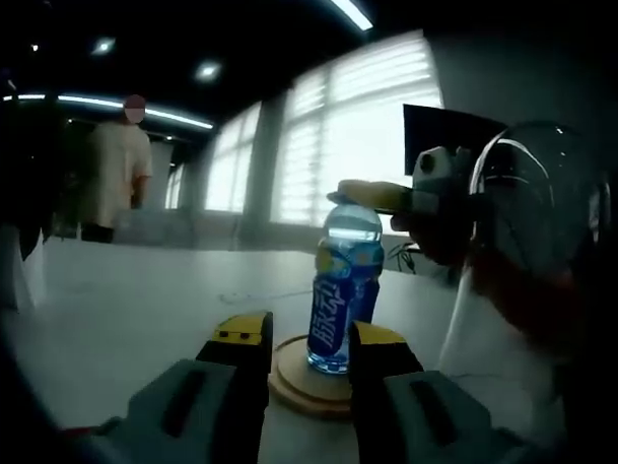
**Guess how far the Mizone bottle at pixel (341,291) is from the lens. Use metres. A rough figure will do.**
0.19 metres

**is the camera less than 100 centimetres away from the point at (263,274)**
yes

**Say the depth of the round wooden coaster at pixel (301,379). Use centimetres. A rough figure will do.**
19 centimetres

